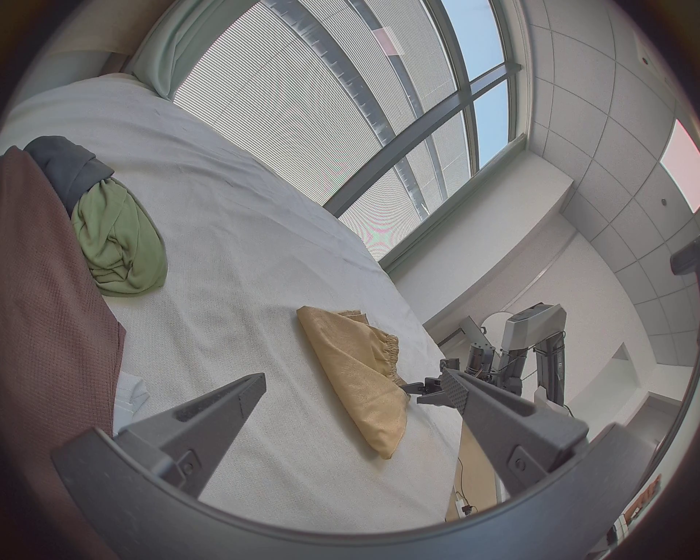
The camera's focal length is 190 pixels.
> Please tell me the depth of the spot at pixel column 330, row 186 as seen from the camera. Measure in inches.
53.5 inches
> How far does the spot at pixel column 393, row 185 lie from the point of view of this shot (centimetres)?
151.0 centimetres
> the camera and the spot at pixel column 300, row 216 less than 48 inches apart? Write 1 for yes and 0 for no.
1
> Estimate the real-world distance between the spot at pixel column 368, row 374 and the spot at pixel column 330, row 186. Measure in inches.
55.3 inches
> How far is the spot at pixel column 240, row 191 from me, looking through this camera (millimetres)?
429 millimetres
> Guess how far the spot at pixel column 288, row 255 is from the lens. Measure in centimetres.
41.4 centimetres
